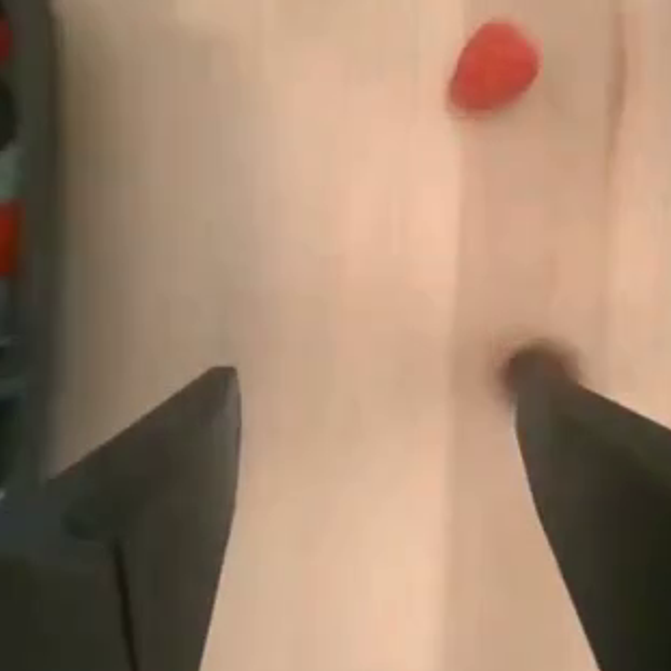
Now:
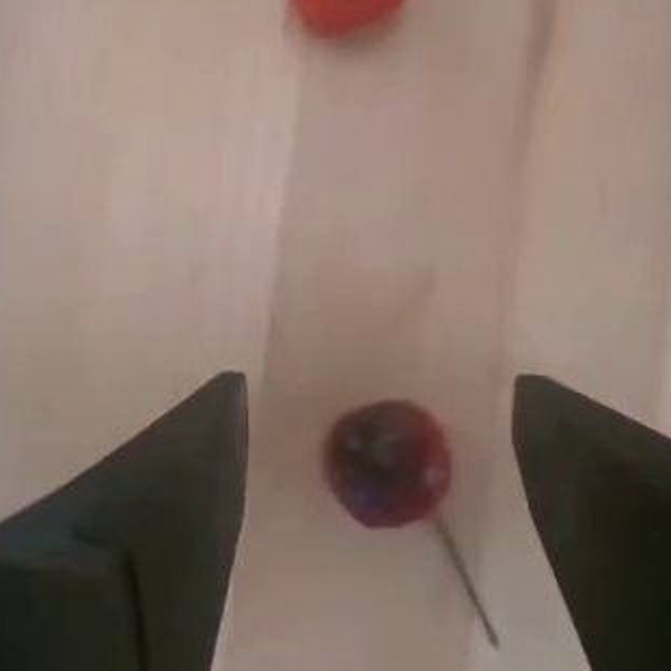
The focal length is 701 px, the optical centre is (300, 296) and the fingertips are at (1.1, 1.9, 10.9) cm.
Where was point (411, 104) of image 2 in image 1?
[536, 150]
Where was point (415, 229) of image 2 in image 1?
[543, 230]
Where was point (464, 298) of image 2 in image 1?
[578, 270]
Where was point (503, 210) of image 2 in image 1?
[600, 212]
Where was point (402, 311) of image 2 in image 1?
[538, 281]
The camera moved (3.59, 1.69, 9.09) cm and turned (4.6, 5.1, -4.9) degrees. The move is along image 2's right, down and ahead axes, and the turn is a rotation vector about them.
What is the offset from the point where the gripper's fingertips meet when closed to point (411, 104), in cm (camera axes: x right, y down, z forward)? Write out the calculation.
Match in image 1: (536, 150)
Lens distortion: small
Corrected for the turn = (536, 150) rotated by (-4.6, -5.1, 4.9) degrees = (475, 228)
Disparity in y = 228 - 104 = 124 px
Pixels from centre = 228 - 296 = -68 px
Depth = (focal length * move down - pixels from centre * move ahead) / disparity = (701 * 1.69 - (-68) * 9.09) / 124 = (1184.69 - (-618.12)) / 124 = 1802.81 / 124 = 14.5 cm
Right of the camera = (x - centre x) * depth / focal length = (411 - 300) * 14.5 / 701 = 2.3 cm
Down from the camera = (y - centre y) * depth / focal length = (104 - 296) * 14.5 / 701 = -4.0 cm
Offset = (right, down, depth) - fingertips = (2.3, -4.0, 14.5) - (1.1, 1.9, 10.9) = (1.2, -5.9, 3.6) cm
Would the fingertips close on that exact spot? no
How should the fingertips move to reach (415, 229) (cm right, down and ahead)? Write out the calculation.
Match in image 1: (543, 230)
Lens distortion: small
Corrected for the turn = (543, 230) rotated by (-4.6, -5.1, 4.9) degrees = (477, 305)
Disparity in y = 305 - 229 = 76 px
Pixels from centre = 305 - 296 = 9 px
Depth = (focal length * move down - pixels from centre * move ahead) / disparity = (701 * 1.69 - 9 * 9.09) / 76 = (1184.69 - 81.81) / 76 = 1102.88 / 76 = 14.5 cm
Right of the camera = (x - centre x) * depth / focal length = (415 - 300) * 14.5 / 701 = 2.4 cm
Down from the camera = (y - centre y) * depth / focal length = (229 - 296) * 14.5 / 701 = -1.4 cm
Offset = (right, down, depth) - fingertips = (2.4, -1.4, 14.5) - (1.1, 1.9, 10.9) = (1.3, -3.3, 3.6) cm
Would the fingertips close on that exact spot? no
